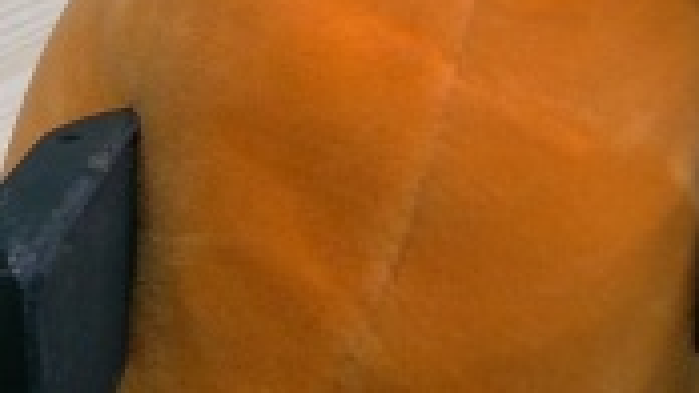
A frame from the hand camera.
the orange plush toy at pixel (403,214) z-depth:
0.077 m
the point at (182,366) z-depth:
0.082 m
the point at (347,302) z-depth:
0.077 m
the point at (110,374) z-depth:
0.083 m
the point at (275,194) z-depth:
0.079 m
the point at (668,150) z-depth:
0.083 m
